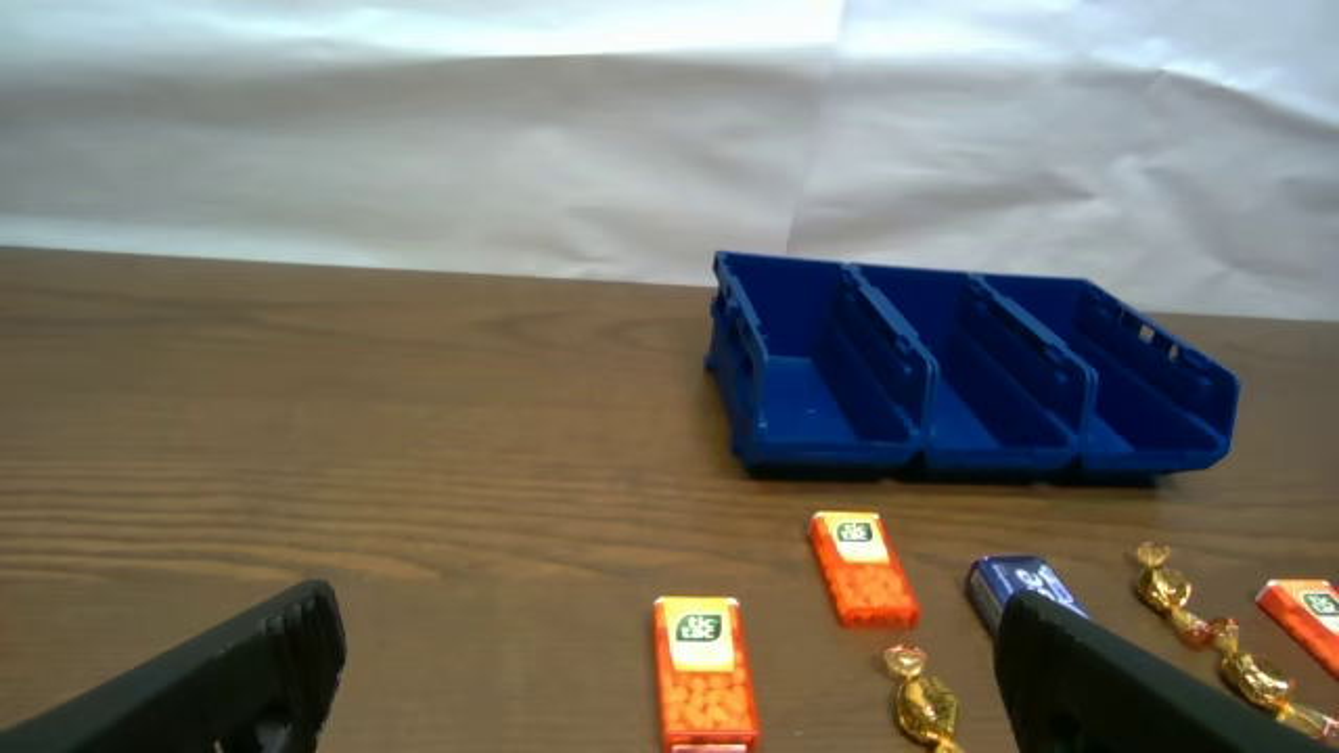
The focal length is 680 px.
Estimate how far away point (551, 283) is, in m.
0.605
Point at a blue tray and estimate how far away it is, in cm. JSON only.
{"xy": [894, 367], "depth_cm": 40.2}
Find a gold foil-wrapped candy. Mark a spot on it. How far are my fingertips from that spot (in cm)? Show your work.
Where the fingertips would meet: at (657, 629), depth ≈ 9.6 cm
Gold foil-wrapped candy: at (927, 701), depth ≈ 27.1 cm
Ahead = object depth - fingertip depth = 27.1 - 9.6 = 17.5 cm
Right of the fingertips ≈ 10.9 cm
Down from the fingertips ≈ 9.4 cm
Distance = √(ahead² + right² + down²) = √(17.5² + 10.9² + 9.4²) = 22.7 cm
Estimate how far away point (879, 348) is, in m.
0.420
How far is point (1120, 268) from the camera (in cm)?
66.5
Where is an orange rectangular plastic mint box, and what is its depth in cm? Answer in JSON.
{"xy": [1300, 603], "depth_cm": 33.6}
